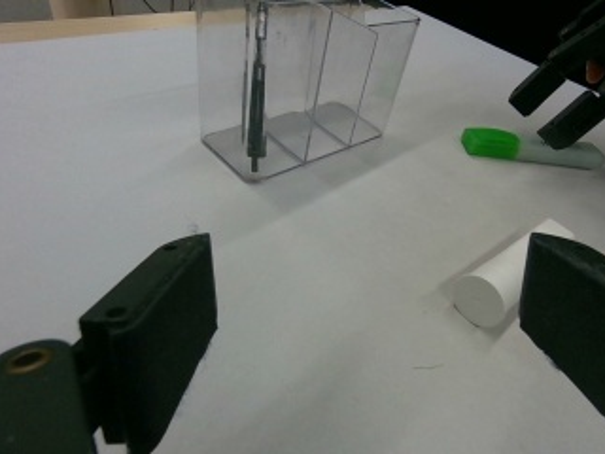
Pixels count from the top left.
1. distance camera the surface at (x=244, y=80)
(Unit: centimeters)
Approx. 21.2 centimeters
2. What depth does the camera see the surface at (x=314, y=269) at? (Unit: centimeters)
Approx. 20.6 centimeters
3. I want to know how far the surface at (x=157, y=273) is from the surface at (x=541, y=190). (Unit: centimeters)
Approx. 29.8 centimeters
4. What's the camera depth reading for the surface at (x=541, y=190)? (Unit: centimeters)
Approx. 29.2 centimeters
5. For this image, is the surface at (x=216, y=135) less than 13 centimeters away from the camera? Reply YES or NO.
NO
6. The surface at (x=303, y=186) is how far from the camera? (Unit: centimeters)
Approx. 25.5 centimeters
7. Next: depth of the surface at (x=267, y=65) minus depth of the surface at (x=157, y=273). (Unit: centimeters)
Approx. 12.0 centimeters
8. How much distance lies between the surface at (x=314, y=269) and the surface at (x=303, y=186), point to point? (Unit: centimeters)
Approx. 6.7 centimeters
